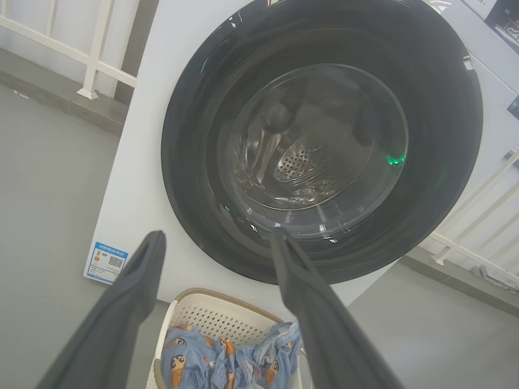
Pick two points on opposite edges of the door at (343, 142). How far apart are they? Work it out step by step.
Physical span ≈ 45.3 cm
Opposite edges: (161, 142), (480, 142)
Span in pixels = 480 - 161 = 319 px
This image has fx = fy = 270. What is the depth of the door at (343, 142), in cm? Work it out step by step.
Distance from the camera = focal length * physical span / span in pixels = 270 * 45.3 / 319 = 38.3 cm
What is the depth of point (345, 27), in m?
0.312
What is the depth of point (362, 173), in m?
0.466
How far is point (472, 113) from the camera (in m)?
0.345
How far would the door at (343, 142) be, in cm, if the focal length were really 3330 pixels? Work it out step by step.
Distance from the camera = focal length * physical span / span in pixels = 3330 * 45.3 / 319 = 472.9 cm
